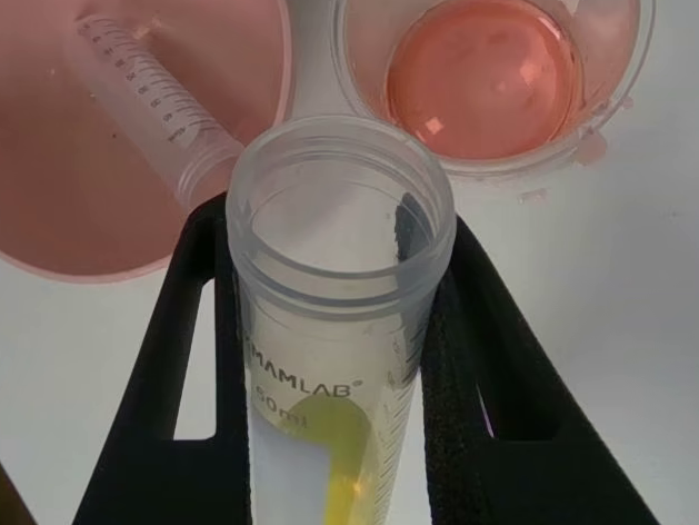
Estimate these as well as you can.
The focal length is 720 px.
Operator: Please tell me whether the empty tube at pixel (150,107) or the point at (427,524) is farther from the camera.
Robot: Out of the empty tube at pixel (150,107) and the point at (427,524), the one further from the camera is the point at (427,524).
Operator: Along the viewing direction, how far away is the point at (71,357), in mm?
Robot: From the lens, the point at (71,357) is about 337 mm away.
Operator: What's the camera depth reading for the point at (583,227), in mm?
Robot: The distance from the camera to the point at (583,227) is 294 mm.
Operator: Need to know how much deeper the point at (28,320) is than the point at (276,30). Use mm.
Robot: The front-to-back separation from the point at (276,30) back to the point at (28,320) is 82 mm.
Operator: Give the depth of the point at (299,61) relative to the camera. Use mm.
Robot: The range from the camera to the point at (299,61) is 310 mm.
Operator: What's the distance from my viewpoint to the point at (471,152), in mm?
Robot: From the viewpoint of this photo, the point at (471,152) is 296 mm away.
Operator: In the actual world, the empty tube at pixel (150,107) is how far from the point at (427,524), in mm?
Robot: Going straight from the empty tube at pixel (150,107) to the point at (427,524) covers 206 mm.
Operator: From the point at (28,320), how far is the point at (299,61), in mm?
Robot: The 3D distance between the point at (28,320) and the point at (299,61) comes to 182 mm.
